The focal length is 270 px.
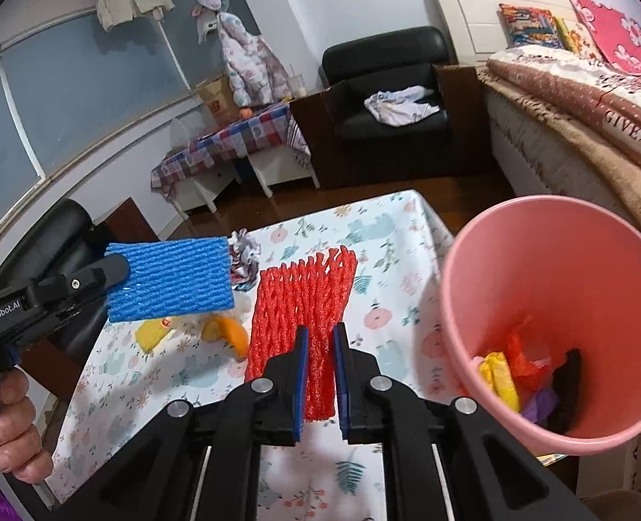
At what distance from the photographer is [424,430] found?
5.7 centimetres

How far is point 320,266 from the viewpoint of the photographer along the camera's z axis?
0.151 metres

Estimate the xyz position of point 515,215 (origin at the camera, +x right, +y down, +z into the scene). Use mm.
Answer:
(179, -42, 203)

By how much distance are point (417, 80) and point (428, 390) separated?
5.332ft

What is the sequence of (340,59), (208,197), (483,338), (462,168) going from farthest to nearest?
1. (208,197)
2. (340,59)
3. (462,168)
4. (483,338)

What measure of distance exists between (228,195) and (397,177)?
54.86 inches

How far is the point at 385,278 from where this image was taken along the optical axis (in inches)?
9.60

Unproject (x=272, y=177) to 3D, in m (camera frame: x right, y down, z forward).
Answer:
(-0.298, -0.515, 1.623)

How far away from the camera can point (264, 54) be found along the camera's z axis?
1.404 m

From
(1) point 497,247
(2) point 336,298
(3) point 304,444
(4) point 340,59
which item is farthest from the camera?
(4) point 340,59

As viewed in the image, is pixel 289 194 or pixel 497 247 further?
pixel 289 194

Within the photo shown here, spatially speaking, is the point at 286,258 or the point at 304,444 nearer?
the point at 304,444

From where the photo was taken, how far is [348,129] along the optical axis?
1.190 meters

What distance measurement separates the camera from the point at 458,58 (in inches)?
45.21

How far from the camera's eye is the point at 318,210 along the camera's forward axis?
4.563ft

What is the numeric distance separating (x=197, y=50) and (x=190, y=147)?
1143 millimetres

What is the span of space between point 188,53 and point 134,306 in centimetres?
269.9

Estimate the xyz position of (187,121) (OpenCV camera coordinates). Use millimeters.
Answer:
(-1216, -1277, 2056)

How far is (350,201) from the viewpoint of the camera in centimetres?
133.8

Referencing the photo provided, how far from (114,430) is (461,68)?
1439mm

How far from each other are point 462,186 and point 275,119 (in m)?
0.989

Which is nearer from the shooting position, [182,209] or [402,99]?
[402,99]

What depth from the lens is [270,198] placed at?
5.607 feet
